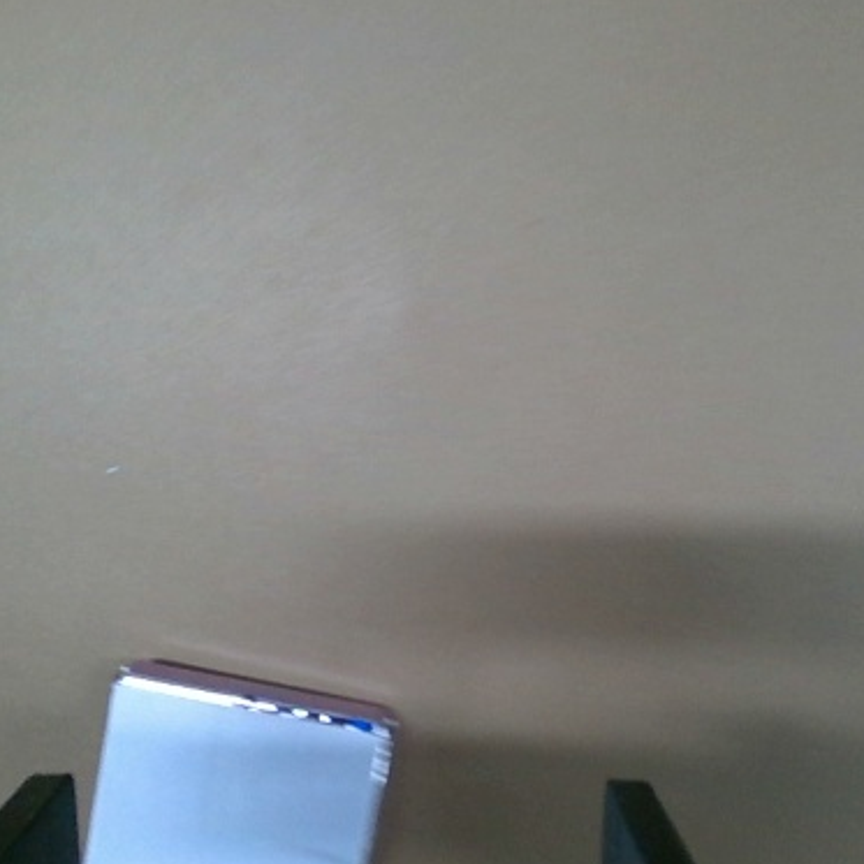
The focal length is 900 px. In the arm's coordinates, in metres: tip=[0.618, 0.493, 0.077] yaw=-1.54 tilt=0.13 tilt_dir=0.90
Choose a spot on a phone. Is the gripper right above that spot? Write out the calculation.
Phone: at (242, 786)
Spot straight below the gripper: (397, 686)
Offset right in the image: about -0.040 m
Offset up in the image: about -0.022 m
Image right, in the arm's axes = (cos(yaw), sin(yaw)) = (cos(-1.54), sin(-1.54)) = (0.031, -1.000)
Image up, in the arm's axes = (-sin(yaw), cos(yaw)) = (1.000, 0.031)
Move = offset right * image right + offset up * image up = -0.040 * (0.031, -1.000) + (-0.022) * (1.000, 0.031) = (-0.023, 0.039) m
Goal = tip + move = (0.618, 0.493) + (-0.023, 0.039) = (0.595, 0.532) m
Distance to move = sqrt((-0.023)^2 + 0.039^2) = 0.045 m
Lined up (within 0.02 m)? 0.045 >= 0.02, so no
